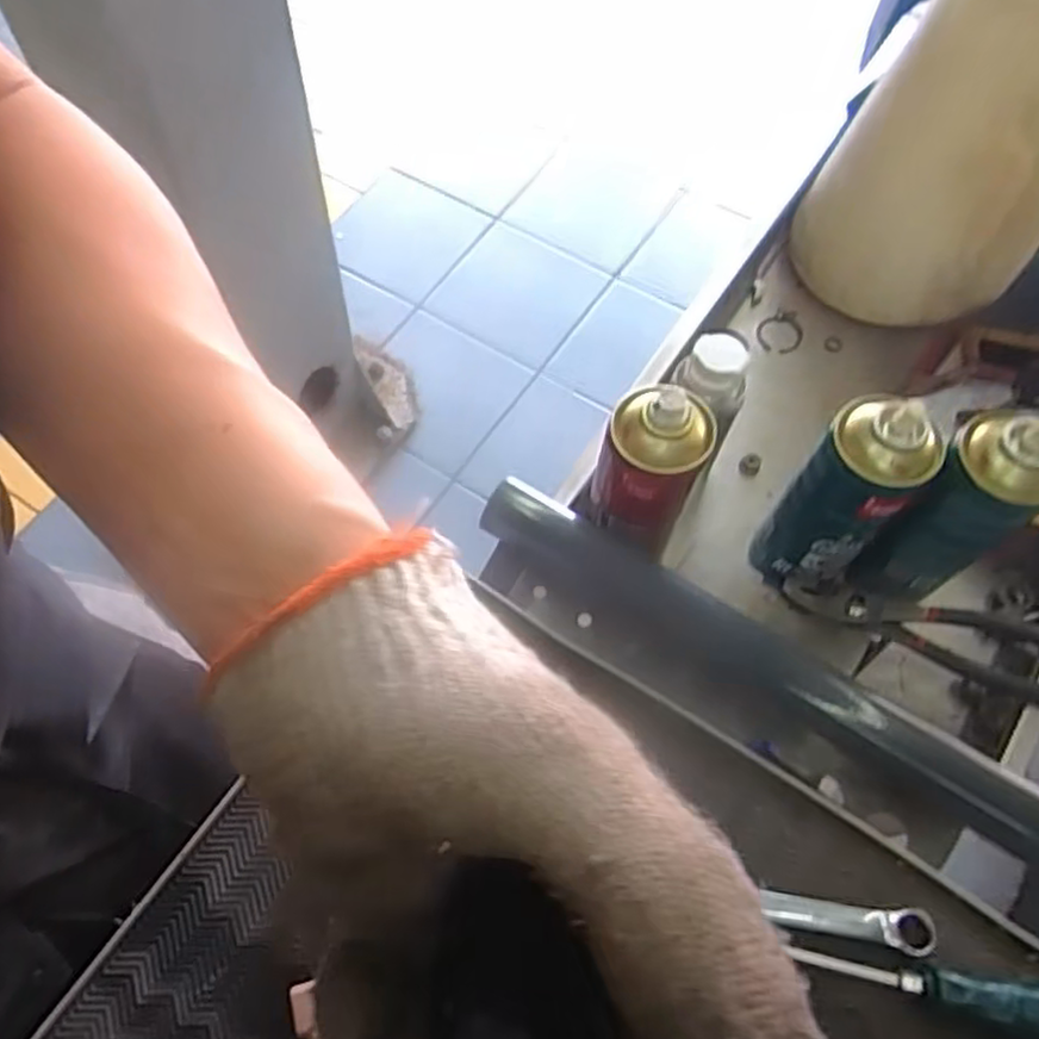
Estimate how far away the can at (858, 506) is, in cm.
52.1
